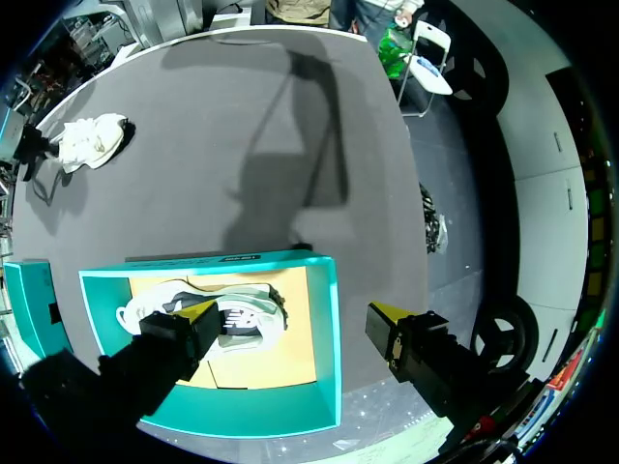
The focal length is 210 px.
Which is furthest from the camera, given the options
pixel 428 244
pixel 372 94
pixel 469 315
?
pixel 469 315

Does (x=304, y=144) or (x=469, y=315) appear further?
(x=469, y=315)

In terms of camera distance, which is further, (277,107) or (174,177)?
(277,107)

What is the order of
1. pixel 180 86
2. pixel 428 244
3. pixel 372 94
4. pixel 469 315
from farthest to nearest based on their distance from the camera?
pixel 469 315 > pixel 428 244 > pixel 372 94 > pixel 180 86

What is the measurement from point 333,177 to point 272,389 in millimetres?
443

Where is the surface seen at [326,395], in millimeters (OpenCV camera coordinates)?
(41, 289, 272)

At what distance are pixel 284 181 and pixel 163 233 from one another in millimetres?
244

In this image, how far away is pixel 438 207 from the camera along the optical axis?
4.370ft

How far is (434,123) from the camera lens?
1391 mm

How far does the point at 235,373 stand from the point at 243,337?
0.140 meters

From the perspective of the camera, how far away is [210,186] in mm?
331

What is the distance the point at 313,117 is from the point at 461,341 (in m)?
2.390

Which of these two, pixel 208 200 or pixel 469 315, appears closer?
pixel 208 200

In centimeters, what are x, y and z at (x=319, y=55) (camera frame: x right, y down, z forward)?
(4.3, -45.4, 38.1)

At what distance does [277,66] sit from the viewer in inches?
14.18

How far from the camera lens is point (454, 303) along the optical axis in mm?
1375

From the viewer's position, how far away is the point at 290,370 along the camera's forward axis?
338 millimetres

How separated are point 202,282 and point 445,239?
162.6 cm

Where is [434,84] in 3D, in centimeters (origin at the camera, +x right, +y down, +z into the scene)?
(90.7, -101.1, 90.7)

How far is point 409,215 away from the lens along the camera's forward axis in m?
0.402

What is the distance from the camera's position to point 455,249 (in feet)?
4.493

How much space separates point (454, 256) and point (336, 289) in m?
1.685

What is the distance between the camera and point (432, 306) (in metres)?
1.318
